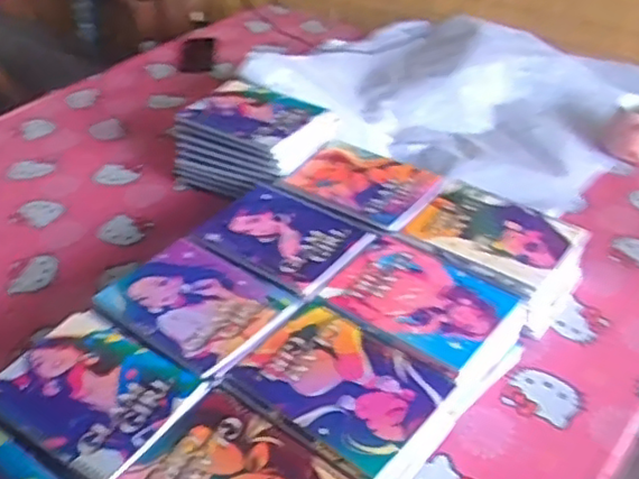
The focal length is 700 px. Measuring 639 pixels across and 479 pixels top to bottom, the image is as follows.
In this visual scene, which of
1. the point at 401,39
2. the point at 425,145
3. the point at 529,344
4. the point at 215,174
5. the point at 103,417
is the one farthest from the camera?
the point at 401,39

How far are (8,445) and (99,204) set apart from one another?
0.560 meters

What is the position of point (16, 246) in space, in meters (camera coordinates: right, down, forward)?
(-0.483, 0.011, 1.087)

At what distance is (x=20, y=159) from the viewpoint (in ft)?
4.126

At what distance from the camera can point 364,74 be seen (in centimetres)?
142.6

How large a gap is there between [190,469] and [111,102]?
0.948 metres

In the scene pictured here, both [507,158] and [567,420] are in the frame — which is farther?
[507,158]

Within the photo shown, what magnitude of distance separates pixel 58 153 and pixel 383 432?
86.6 centimetres

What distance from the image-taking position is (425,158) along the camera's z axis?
1.199 meters

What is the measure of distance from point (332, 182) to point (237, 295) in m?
0.265

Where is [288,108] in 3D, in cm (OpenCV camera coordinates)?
(-5.0, -21.3, 113.1)

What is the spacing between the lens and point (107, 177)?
1198mm

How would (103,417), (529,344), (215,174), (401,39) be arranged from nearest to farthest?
(103,417)
(529,344)
(215,174)
(401,39)

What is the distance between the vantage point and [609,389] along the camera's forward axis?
842 mm

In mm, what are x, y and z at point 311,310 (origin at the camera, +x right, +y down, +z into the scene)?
(-10, 84, 831)

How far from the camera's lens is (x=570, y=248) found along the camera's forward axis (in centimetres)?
94.5

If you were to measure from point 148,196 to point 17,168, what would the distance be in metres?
0.264

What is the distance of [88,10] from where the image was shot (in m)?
2.395

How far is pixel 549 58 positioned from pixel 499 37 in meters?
0.119

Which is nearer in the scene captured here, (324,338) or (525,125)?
(324,338)

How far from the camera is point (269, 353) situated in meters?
0.778

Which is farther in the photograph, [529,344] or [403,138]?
[403,138]

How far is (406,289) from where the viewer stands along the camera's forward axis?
0.864 metres
